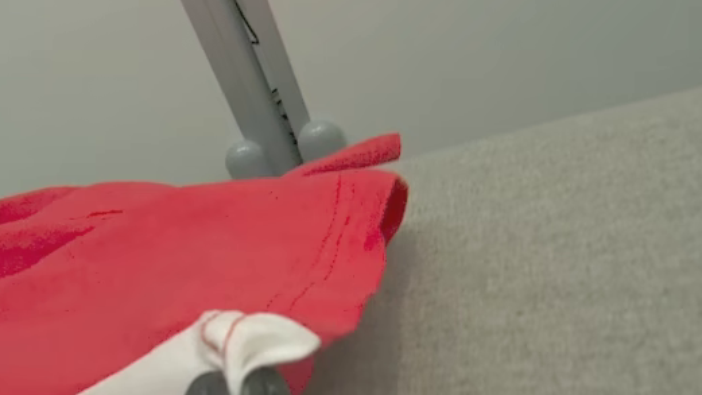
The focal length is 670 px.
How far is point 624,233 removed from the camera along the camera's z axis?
0.603 feet

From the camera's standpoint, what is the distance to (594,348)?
0.152m

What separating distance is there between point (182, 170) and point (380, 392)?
0.523 metres

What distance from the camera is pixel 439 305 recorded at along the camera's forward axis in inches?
7.18

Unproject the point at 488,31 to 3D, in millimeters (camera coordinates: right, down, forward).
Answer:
(100, -122, 568)

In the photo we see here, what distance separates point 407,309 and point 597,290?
0.150 ft

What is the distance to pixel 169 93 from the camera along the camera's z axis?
0.617 metres

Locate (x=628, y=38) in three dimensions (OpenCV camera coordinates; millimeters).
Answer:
(198, -111, 558)

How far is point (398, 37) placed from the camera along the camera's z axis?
57.7 centimetres

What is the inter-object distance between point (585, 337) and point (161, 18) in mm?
513

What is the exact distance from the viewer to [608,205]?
19.9 centimetres

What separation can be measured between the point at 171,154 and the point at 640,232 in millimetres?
529

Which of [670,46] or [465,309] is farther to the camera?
[670,46]

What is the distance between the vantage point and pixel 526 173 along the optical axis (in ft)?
0.765

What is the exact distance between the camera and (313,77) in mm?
597

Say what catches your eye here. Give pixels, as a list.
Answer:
- garment [11, 329]
